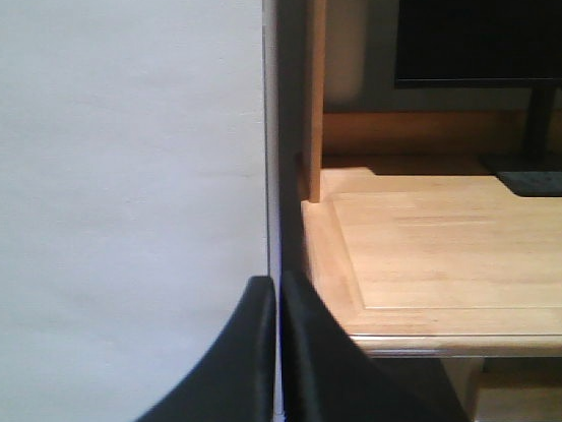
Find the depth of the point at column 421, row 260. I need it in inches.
Close to 23.3 in.
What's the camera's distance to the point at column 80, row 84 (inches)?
Approximately 25.9 in.
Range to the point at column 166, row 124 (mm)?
684 mm, roughly.
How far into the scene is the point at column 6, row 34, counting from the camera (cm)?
Approximately 62.5 cm.
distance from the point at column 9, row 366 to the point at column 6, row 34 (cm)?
54.0 cm or so.
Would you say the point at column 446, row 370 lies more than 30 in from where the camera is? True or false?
False.
